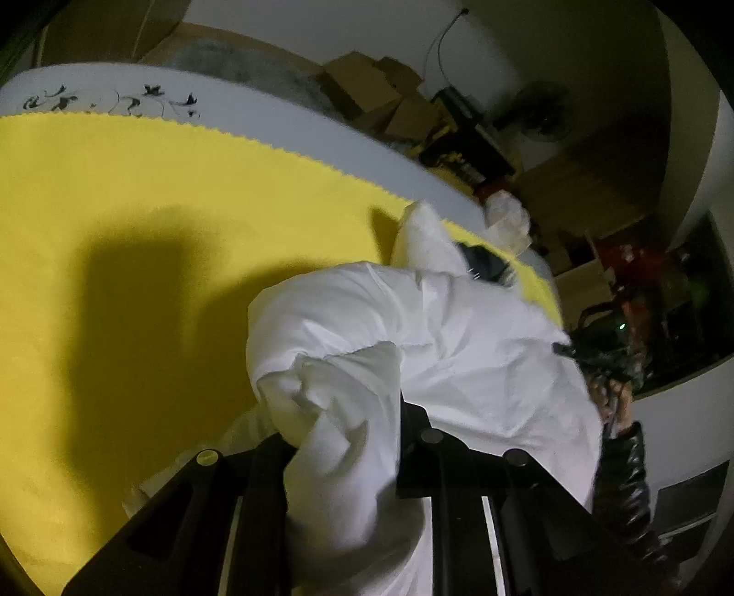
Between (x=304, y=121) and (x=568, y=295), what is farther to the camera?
(x=568, y=295)

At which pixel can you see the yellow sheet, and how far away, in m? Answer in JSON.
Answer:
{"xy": [161, 229], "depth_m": 0.131}

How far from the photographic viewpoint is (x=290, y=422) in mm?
85

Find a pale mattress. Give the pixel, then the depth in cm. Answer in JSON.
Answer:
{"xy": [275, 124], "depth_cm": 22.3}

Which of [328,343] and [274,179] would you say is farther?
[274,179]

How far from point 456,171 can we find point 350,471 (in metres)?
1.562

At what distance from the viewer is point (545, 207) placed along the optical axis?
1.813 m

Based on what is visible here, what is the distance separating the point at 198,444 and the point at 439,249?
222 mm

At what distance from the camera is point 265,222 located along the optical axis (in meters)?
0.183

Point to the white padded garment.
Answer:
(459, 349)

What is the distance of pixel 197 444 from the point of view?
11.0 cm

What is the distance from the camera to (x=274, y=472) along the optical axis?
0.214ft

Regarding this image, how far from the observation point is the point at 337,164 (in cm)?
26.2

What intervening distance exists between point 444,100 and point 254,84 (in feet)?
3.301

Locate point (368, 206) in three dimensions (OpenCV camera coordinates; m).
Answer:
(0.003, -0.095, 0.265)

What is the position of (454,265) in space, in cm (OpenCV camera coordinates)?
(7.7, -3.3, 23.3)

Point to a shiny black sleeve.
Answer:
(624, 477)

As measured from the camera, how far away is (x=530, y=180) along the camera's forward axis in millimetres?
1901

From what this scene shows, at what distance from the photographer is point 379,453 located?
0.073 m

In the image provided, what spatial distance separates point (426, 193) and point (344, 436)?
0.364 m

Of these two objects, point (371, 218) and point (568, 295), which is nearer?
point (371, 218)
